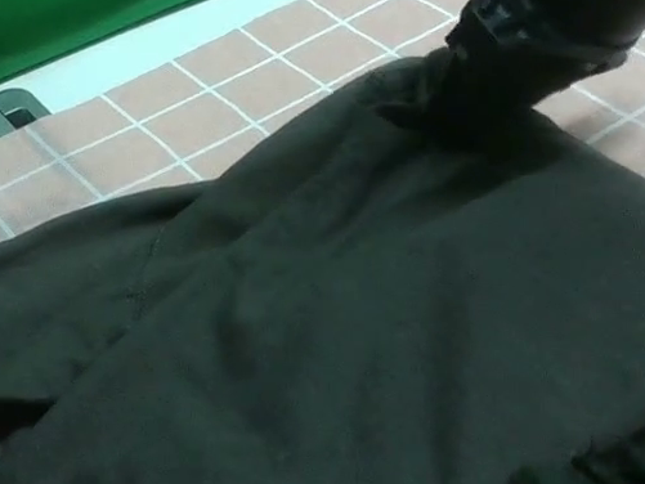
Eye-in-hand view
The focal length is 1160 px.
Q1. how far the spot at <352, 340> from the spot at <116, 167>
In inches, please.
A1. around 7.1 inches

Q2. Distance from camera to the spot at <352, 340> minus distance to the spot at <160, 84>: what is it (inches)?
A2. around -6.7 inches

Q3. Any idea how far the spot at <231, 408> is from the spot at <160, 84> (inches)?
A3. around 9.8 inches

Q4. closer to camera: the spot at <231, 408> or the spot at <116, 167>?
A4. the spot at <231, 408>

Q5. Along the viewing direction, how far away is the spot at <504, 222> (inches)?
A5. around 20.0 inches

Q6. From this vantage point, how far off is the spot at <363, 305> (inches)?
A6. around 18.8 inches

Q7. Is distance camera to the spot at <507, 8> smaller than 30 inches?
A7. yes

